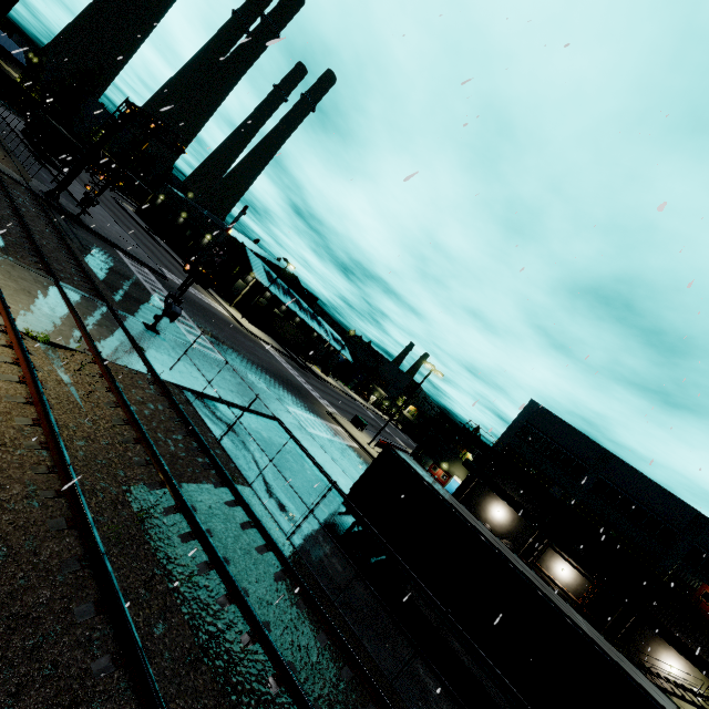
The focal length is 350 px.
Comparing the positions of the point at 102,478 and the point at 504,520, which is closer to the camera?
the point at 102,478

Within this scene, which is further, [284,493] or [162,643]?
[284,493]

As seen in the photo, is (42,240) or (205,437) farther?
(42,240)

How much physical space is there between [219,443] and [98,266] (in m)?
15.4

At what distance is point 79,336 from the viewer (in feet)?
36.9

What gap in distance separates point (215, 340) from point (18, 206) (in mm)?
12549

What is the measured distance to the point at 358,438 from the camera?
1337 inches

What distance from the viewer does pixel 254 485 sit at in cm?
1160

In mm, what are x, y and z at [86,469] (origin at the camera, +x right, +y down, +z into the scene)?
(-5250, 2250, 6957)

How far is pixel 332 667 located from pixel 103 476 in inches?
238

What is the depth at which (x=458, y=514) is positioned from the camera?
11.8 m

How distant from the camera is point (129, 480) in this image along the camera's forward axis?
25.0 feet

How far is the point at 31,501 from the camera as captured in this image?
5.59 metres

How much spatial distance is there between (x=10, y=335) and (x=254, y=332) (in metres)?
36.0

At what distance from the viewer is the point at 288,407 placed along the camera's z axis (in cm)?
2514

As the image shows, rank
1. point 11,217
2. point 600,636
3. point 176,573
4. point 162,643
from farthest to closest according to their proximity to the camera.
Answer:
1. point 11,217
2. point 600,636
3. point 176,573
4. point 162,643

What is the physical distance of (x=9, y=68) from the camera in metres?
68.6

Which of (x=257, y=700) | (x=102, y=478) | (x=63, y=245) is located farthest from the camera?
(x=63, y=245)

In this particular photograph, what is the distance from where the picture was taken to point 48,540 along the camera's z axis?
5277 millimetres

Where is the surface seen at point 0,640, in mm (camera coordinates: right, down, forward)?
(-3980, 3220, 3986)

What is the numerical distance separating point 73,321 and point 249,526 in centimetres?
904

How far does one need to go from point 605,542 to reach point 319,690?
33.8m

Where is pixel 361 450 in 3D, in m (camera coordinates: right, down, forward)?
(0.64, 8.51, 31.47)
